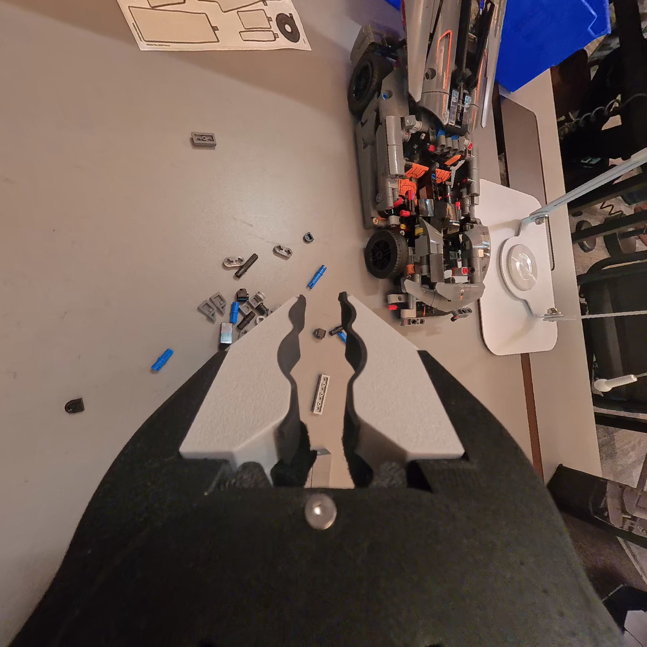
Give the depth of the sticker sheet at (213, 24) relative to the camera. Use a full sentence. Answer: From where the picture was taken, the sticker sheet at (213, 24) is about 21.9 cm away.
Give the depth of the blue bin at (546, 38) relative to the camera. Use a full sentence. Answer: From where the picture was taken, the blue bin at (546, 38) is about 32.8 cm away.
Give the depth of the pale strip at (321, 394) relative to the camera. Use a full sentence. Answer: From where the picture was taken, the pale strip at (321, 394) is about 22.8 cm away.
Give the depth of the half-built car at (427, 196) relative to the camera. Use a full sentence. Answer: From where the picture was taken, the half-built car at (427, 196) is about 26.6 cm away.
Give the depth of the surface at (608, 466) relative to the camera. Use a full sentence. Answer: From where the picture was taken, the surface at (608, 466) is about 191.5 cm away.
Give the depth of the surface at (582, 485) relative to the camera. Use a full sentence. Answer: From where the picture was taken, the surface at (582, 485) is about 33.7 cm away.
